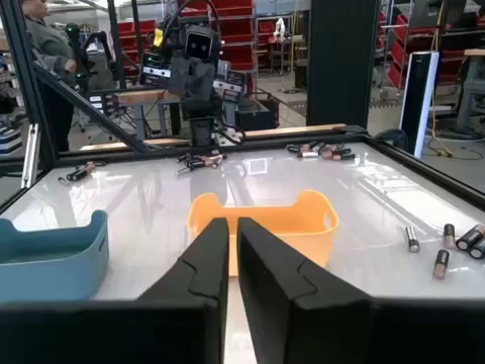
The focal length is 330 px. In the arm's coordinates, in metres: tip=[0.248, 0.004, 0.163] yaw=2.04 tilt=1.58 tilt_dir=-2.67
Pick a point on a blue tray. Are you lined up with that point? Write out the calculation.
Blue tray: at (7, 266)
Spot straight below the gripper: below the picture
Error right in the picture ≈ -0.196 m
Error up in the picture ≈ 0.157 m
Picture right, in the arm's axes = (cos(yaw), sin(yaw)) = (cos(2.04), sin(2.04)) = (-0.452, 0.892)
Picture up, in the arm's axes = (-sin(yaw), cos(yaw)) = (-0.892, -0.452)
Move = error right × picture right + error up × picture up = -0.196 × (-0.452, 0.892) + 0.157 × (-0.892, -0.452) = (-0.051, -0.246) m
Target = tip + move = (0.248, 0.004) + (-0.051, -0.246) = (0.197, -0.242) m
Length of the move = √((-0.051)² + (-0.246)²) = 0.251 m
Lined up (within 0.02 m)? 0.251 ≥ 0.02, so no
